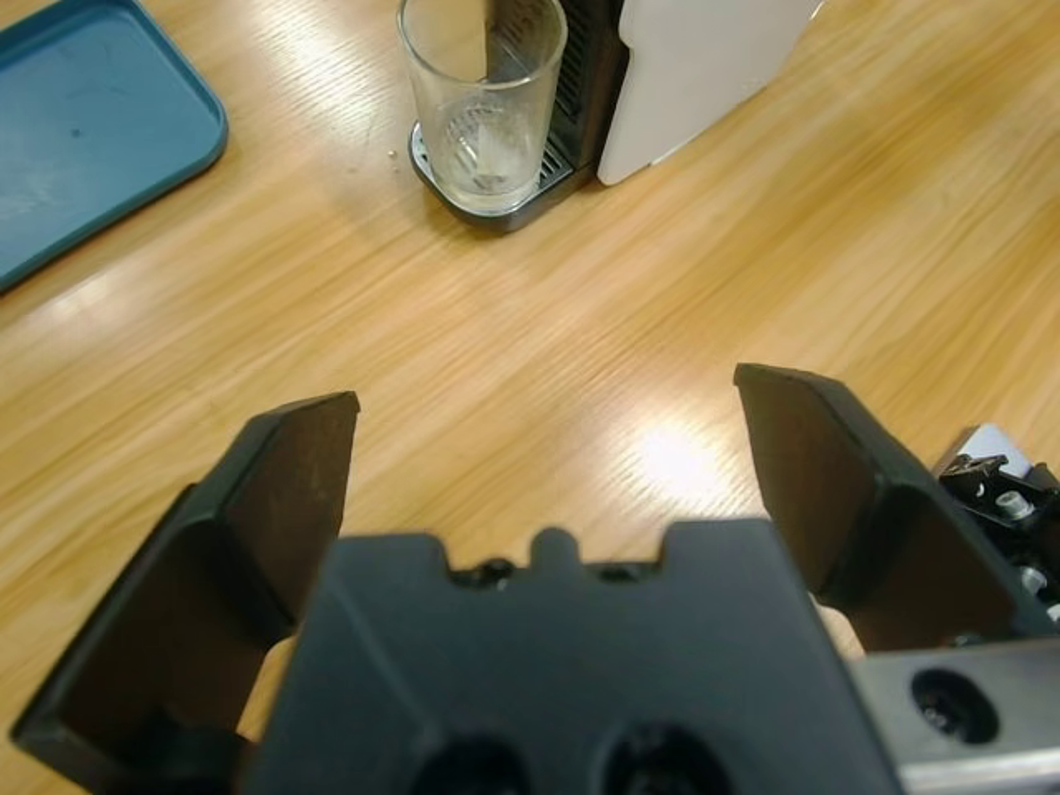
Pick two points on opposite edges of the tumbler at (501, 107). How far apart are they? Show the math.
True size ≈ 6.4 cm
Edge pixels: (416, 107), (552, 107)
Size in the image = 552 − 416 = 136 px
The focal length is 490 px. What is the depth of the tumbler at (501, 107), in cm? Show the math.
Depth = focal length × true size ÷ size in the image = 490 × 6.4 ÷ 136 = 23.1 cm
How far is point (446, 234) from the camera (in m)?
0.307
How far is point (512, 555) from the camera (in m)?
0.269
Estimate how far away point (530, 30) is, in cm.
23.6
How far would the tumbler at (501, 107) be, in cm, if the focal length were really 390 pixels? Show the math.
Depth = focal length × true size ÷ size in the image = 390 × 6.4 ÷ 136 = 18.4 cm
